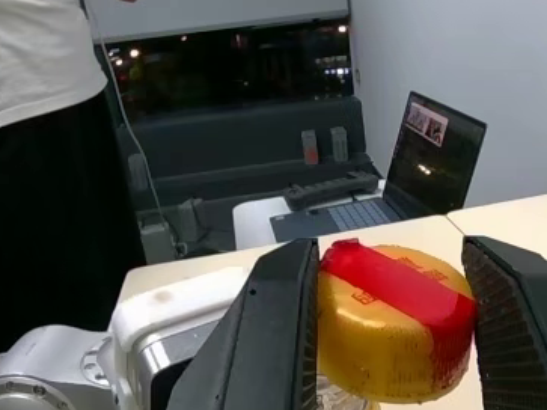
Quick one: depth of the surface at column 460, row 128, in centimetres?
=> 98 centimetres
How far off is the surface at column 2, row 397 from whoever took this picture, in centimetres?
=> 26 centimetres
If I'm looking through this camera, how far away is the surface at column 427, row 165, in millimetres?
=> 1075 millimetres
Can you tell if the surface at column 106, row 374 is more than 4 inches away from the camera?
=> Yes
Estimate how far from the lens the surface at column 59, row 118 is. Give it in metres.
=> 0.90 metres
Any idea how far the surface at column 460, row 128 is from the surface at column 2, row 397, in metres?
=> 0.87 metres
